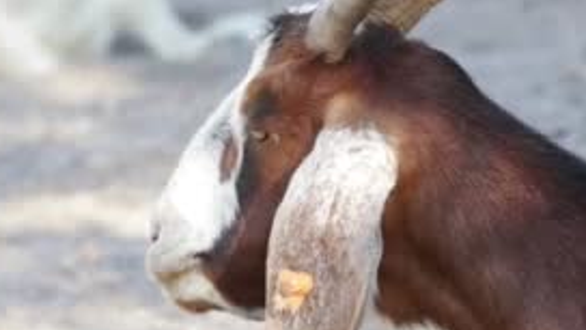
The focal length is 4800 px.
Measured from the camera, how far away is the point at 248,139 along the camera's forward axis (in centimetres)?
758

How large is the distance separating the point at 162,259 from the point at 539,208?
76cm

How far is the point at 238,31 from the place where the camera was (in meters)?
18.4

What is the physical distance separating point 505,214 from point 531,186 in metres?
0.08

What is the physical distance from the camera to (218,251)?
7.67 meters

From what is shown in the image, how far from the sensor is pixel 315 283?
23.5ft

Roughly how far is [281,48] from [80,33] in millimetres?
10430

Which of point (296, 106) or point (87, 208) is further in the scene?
point (87, 208)

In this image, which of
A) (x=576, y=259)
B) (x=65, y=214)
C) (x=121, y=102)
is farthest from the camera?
(x=121, y=102)

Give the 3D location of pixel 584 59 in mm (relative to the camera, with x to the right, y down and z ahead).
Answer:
(1033, -374, 16973)

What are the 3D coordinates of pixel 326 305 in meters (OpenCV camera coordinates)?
(0.05, 0.21, 7.17)

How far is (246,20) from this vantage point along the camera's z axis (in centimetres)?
1858

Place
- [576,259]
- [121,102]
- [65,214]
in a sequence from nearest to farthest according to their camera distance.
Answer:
[576,259]
[65,214]
[121,102]

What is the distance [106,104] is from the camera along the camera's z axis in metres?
16.8

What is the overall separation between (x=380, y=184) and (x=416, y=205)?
0.48ft

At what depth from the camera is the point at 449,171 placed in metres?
7.34

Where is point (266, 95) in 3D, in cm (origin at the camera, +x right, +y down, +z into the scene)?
(-4, -11, 756)

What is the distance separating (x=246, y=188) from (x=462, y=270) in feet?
1.36

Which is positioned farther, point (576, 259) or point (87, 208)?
point (87, 208)

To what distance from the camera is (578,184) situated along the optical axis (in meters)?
7.39

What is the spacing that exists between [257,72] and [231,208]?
22cm

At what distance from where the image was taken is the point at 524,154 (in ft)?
24.3
